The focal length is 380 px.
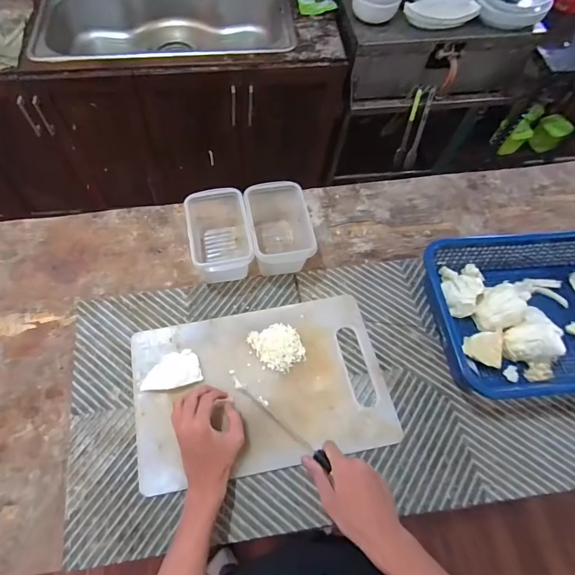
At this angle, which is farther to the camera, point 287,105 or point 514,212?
point 287,105

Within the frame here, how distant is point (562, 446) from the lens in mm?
647

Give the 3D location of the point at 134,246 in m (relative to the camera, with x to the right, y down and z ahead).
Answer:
(-0.303, -0.080, 0.718)

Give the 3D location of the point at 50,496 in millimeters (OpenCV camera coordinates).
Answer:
(-349, 307, 535)

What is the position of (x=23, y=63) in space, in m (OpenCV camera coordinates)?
(-0.792, -0.669, 1.034)

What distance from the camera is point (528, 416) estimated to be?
0.661 m

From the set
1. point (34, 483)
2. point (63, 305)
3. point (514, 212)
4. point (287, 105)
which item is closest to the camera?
point (34, 483)

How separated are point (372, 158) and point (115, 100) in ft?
3.364

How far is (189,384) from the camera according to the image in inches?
23.80

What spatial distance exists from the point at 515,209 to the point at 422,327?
0.352 meters

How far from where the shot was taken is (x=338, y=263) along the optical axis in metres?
0.744

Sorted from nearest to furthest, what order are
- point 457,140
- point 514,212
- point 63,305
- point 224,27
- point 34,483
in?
1. point 34,483
2. point 63,305
3. point 514,212
4. point 224,27
5. point 457,140

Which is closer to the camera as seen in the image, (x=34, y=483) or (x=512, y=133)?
(x=34, y=483)

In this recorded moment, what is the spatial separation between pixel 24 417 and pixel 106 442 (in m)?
0.148

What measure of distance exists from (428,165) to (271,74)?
0.911 metres

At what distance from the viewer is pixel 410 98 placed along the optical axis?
51.17 inches

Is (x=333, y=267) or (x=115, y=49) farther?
(x=115, y=49)

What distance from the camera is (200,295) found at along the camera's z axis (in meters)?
0.683

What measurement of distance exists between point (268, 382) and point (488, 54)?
4.733ft

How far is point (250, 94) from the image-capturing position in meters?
1.199

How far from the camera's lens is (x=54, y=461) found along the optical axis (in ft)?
1.820

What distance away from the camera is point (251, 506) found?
559 millimetres

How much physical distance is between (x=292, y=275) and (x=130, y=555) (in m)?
0.494
